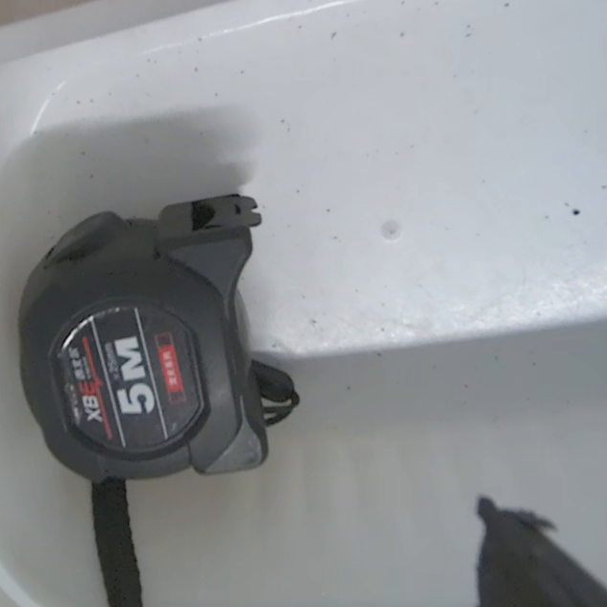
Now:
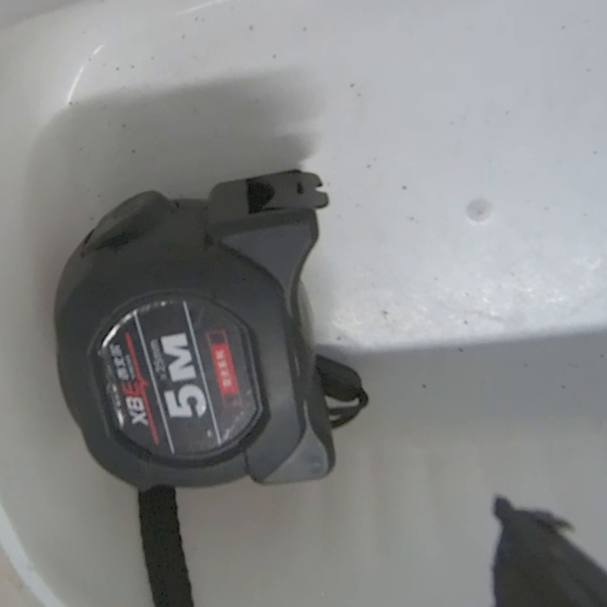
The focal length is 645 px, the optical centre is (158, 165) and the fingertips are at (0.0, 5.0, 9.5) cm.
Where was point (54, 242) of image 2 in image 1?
[17, 256]
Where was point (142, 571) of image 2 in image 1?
[94, 560]
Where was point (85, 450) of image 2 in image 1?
[45, 447]
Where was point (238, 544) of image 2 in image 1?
[183, 530]
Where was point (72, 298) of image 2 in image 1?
[35, 306]
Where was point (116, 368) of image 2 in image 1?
[74, 369]
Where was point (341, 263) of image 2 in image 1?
[274, 277]
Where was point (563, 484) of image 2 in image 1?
[470, 470]
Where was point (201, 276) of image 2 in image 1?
[150, 285]
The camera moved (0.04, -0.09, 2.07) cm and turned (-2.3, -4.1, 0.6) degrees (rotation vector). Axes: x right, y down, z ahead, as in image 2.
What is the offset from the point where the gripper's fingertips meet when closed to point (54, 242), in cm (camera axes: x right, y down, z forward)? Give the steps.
Same point in image 1: (17, 256)
Lens distortion: small, but non-square pixels can throw off triangulation
Depth by eye ≈ 17.9 cm
Right of the camera = (x - centre x) * depth / focal length = (54 - 158) * 17.9 / 645 = -2.9 cm
Down from the camera = (y - centre y) * depth / focal length = (242 - 165) * 17.9 / 645 = 2.1 cm
Offset = (right, down, depth) - fingertips = (-2.9, 2.1, 17.9) - (0.0, 5.0, 9.5) = (-2.9, -2.9, 8.4) cm
Would closing now pinch that exact spot? no
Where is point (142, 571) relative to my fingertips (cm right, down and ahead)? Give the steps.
Same point in image 1: (94, 560)
Lens distortion: small
With the camera's turn undone = (94, 560) rotated by (2.3, 4.1, -0.6) degrees = (145, 524)
Disparity in y = 524 - 571 = -47 px
Pixels from centre = 524 - 165 = 359 px
Depth = (focal length * move down - pixels from centre * move ahead) / disparity = (645 * (-0.09) - 359 * 2.07) / (-47) = (-58.05 - 743.13) / (-47) = -801.18 / (-47) = 17.0 cm
Right of the camera ≈ -0.5 cm
Down from the camera ≈ 10.0 cm
Offset = (right, down, depth) - fingertips = (-0.5, 10.0, 17.0) - (0.0, 5.0, 9.5) = (-0.5, 5.0, 7.5) cm
Would closing now pinch that exact spot? no
